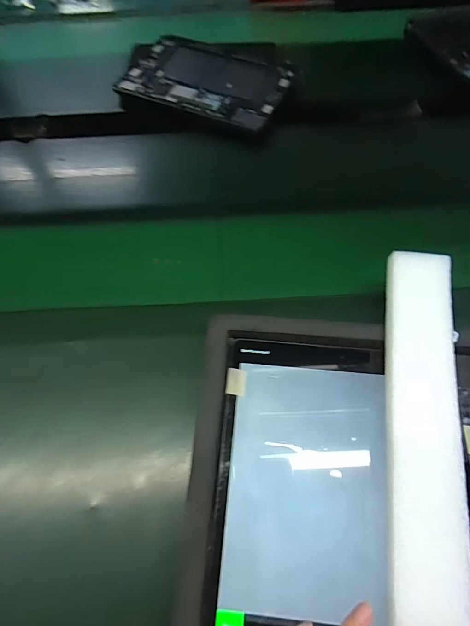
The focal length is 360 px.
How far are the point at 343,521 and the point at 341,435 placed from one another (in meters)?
0.067

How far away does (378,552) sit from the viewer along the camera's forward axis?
274 mm

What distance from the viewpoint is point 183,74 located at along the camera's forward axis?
571 mm

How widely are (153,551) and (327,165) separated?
64.5 centimetres

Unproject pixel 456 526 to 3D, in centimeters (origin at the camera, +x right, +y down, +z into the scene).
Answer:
(15.7, 15.1, 25.4)

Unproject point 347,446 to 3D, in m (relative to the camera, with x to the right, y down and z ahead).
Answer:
(0.099, 0.117, 0.313)

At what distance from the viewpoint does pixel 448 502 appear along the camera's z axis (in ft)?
0.854

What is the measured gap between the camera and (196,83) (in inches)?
22.10

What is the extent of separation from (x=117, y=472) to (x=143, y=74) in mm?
588

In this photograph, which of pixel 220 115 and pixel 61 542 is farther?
pixel 220 115

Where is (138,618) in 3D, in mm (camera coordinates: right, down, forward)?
(-76, 242, 283)

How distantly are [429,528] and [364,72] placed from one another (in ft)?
2.130

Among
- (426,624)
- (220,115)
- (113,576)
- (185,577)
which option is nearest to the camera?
(426,624)

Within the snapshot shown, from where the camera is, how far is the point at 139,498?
0.320 m

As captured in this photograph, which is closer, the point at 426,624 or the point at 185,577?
the point at 426,624

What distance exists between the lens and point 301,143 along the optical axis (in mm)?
660

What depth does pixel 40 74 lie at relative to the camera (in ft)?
2.246

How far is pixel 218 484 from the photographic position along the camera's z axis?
0.999 ft

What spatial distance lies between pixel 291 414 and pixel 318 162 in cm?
51.3

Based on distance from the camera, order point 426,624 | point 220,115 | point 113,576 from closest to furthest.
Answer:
point 426,624, point 113,576, point 220,115

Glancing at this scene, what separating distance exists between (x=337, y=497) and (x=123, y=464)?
194 millimetres

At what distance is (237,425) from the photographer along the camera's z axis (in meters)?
0.325

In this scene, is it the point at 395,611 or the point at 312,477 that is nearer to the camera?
the point at 395,611
